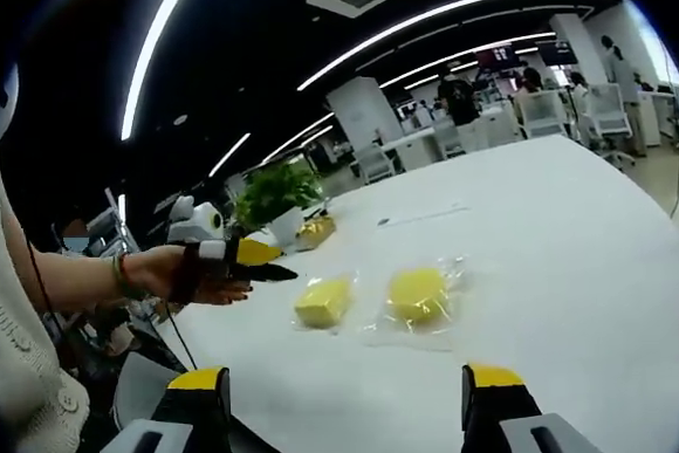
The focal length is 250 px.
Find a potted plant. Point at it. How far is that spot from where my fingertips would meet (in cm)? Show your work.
Where the fingertips would meet: pixel (365, 362), depth ≈ 12.8 cm
Potted plant: pixel (276, 194), depth ≈ 90.1 cm
Ahead = object depth − fingertip depth = 90.1 − 12.8 = 77.3 cm
Right of the fingertips ≈ -27.2 cm
Down from the fingertips ≈ -31.2 cm
Straight-line distance = √(ahead² + right² + down²) = √(77.3² + (-27.2)² + (-31.2)²) = 87.7 cm
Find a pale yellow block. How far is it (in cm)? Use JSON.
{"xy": [417, 289], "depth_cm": 31.4}
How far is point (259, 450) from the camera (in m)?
0.24
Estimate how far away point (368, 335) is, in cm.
34.4
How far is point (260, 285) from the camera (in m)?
0.77
